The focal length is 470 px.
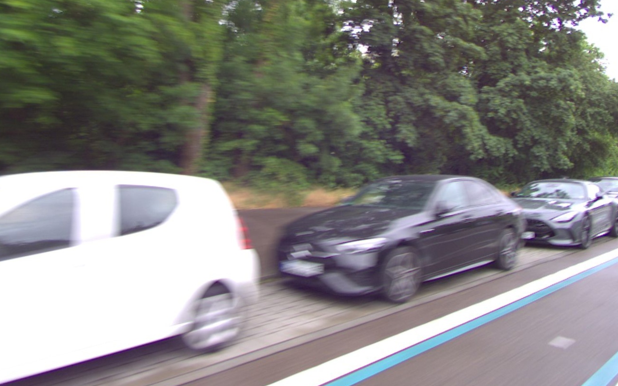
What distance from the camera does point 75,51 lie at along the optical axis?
7636mm

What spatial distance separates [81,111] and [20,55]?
105 inches

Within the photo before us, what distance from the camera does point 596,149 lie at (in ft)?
92.5

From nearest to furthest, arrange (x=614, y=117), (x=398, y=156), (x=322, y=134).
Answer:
(x=322, y=134) → (x=398, y=156) → (x=614, y=117)

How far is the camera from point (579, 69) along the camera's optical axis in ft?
77.5

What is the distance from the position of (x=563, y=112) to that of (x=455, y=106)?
25.3ft

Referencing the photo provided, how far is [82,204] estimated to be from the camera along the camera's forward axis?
3.19 meters

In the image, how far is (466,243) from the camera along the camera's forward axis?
21.5 feet

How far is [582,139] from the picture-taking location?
79.8 ft

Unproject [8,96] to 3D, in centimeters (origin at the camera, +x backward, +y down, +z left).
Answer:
(-758, -156, 503)

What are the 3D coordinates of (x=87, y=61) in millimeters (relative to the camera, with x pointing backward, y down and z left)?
(-8663, -2407, 4219)

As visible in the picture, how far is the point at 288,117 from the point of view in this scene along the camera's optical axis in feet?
50.4

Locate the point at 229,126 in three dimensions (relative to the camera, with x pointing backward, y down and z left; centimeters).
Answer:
(-1362, -188, 231)

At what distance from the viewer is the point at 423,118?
19.2m

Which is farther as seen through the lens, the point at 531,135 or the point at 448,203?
the point at 531,135

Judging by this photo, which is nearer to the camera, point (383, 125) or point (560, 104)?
point (383, 125)

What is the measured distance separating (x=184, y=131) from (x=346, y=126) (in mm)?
5350

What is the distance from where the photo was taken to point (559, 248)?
9621mm

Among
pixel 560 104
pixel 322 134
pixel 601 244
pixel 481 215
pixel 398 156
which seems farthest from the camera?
pixel 560 104

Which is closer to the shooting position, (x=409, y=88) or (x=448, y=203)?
(x=448, y=203)

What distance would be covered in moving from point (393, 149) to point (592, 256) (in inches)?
422

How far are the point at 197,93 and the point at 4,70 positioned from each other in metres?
3.79

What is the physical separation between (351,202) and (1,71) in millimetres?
6376
